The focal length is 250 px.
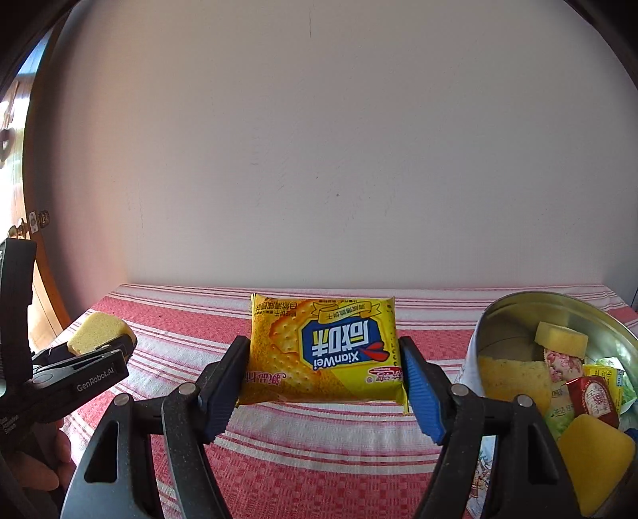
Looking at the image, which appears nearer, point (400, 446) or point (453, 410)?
point (453, 410)

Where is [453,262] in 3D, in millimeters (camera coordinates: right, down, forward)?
(197, -18, 330)

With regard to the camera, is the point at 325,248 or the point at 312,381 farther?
the point at 325,248

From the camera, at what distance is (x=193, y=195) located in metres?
0.334

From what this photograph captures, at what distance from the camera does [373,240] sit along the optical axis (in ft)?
1.092

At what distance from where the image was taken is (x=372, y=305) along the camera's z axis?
0.110m

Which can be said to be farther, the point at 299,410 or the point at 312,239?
the point at 312,239

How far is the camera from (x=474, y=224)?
301mm

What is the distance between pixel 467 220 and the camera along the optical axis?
300 millimetres

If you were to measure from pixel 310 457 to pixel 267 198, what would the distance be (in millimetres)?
309

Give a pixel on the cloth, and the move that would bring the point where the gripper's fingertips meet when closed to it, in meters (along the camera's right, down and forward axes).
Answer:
(299, 451), offset (-0.018, 0.096, 0.019)

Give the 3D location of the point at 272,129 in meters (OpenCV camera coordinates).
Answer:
(-0.066, -0.194, 0.284)

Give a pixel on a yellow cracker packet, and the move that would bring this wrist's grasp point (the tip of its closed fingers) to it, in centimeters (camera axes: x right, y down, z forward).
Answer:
[323,343], offset (0.0, -0.7, -2.8)

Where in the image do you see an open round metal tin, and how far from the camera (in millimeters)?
[518, 307], 186 millimeters

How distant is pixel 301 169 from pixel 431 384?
29.8 centimetres

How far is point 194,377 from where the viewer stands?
0.691 feet

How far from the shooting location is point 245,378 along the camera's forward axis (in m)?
0.093

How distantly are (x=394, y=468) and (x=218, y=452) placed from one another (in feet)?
0.433

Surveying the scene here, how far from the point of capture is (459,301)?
0.325 meters
